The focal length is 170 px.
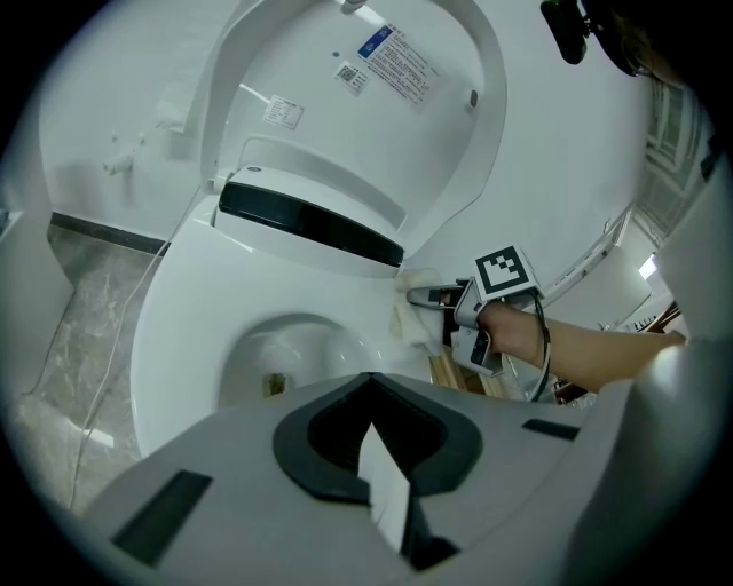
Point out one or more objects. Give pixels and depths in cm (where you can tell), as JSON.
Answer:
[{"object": "cloth", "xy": [416, 324], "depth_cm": 27.5}, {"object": "seat", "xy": [183, 332]}]

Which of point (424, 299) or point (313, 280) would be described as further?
point (424, 299)

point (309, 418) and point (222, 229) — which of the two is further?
point (222, 229)

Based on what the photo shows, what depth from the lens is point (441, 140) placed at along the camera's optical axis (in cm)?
23.9

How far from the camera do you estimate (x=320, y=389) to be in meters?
0.08

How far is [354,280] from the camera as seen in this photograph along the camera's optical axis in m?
0.27

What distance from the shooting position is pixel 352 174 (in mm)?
248

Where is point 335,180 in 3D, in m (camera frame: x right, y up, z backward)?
(-0.054, 0.185, -0.251)

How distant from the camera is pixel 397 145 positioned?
0.23 m

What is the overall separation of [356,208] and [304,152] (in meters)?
0.12

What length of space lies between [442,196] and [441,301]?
0.22 metres

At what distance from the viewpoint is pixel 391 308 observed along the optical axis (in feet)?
0.97

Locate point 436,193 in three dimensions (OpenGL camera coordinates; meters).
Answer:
(0.138, 0.198, -0.305)

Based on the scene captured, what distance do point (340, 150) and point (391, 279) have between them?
23.1 centimetres

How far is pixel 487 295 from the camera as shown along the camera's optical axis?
0.580 feet

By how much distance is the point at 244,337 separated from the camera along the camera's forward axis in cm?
16.3

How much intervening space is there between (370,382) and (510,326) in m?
0.18

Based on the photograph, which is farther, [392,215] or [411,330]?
[392,215]
